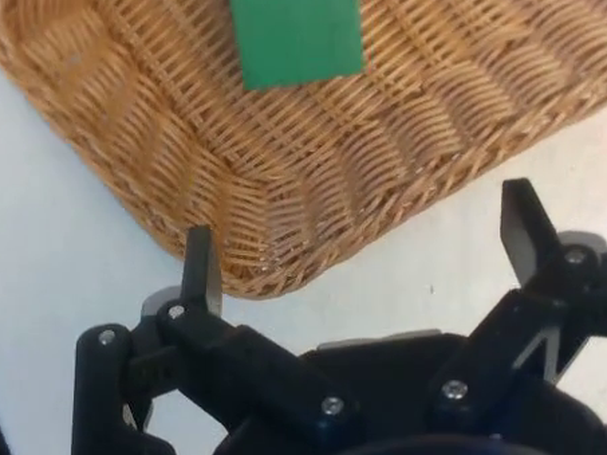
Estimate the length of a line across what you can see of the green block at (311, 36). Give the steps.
Actual size ~ 4.8 cm
Edges: (236, 41), (359, 33)
Size in the image = sqrt((359 - 236)**2 + (41 - 33)**2) = 123 px
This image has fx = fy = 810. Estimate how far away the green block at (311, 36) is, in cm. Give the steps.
Depth = focal length * actual size / size in the image = 810 * 4.8 / 123 = 31.6 cm
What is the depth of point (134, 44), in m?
0.383
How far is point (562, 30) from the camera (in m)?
0.348
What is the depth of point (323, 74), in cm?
32.8
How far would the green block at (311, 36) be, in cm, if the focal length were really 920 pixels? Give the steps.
Depth = focal length * actual size / size in the image = 920 * 4.8 / 123 = 35.9 cm
